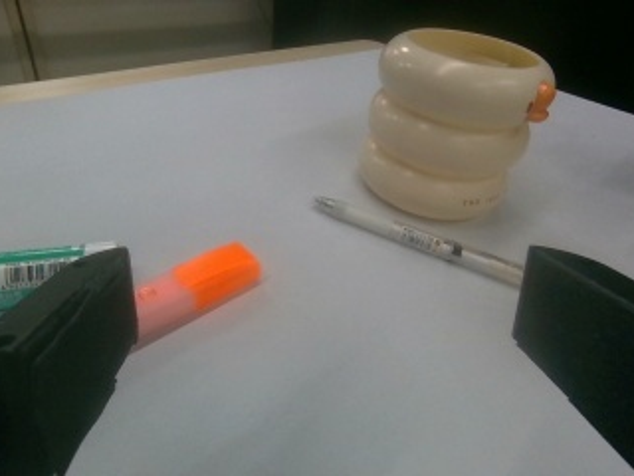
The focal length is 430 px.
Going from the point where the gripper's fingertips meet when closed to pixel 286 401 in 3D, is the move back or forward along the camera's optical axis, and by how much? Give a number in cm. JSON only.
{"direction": "forward", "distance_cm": 6.0}

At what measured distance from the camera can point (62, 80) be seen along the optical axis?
0.44m

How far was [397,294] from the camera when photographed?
0.23m

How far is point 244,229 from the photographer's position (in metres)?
0.26

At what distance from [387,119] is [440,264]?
94 mm

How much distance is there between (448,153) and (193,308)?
6.59 inches

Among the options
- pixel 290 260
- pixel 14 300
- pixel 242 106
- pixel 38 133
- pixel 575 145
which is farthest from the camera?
pixel 575 145

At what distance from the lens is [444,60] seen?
23.9 centimetres

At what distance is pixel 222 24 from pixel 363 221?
1.63m

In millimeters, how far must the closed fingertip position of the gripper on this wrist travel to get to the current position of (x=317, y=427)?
85

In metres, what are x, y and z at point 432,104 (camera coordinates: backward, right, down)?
(-0.244, 0.064, -0.074)

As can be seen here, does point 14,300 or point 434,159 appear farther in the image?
point 434,159

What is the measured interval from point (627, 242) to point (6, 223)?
0.39m

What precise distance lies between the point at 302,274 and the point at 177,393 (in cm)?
9.1

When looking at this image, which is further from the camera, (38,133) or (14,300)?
(38,133)

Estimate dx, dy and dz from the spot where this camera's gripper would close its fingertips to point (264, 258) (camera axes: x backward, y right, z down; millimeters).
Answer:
(-124, -30, 4)

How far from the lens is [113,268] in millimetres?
80

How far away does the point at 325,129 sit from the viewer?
37.7cm

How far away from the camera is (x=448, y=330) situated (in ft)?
0.72

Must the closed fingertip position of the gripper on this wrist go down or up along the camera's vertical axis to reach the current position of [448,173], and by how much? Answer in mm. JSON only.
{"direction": "up", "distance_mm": 46}

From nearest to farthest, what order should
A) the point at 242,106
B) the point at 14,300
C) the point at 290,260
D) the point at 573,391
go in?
the point at 573,391 → the point at 14,300 → the point at 290,260 → the point at 242,106

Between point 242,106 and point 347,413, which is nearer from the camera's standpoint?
point 347,413

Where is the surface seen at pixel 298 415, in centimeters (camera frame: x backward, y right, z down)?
(-17.0, -0.8, 7.0)

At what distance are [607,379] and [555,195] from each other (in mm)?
307

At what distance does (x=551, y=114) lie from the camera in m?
0.49

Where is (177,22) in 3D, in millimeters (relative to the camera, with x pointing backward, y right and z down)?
(-1491, -498, -766)

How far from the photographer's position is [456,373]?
19.8 centimetres
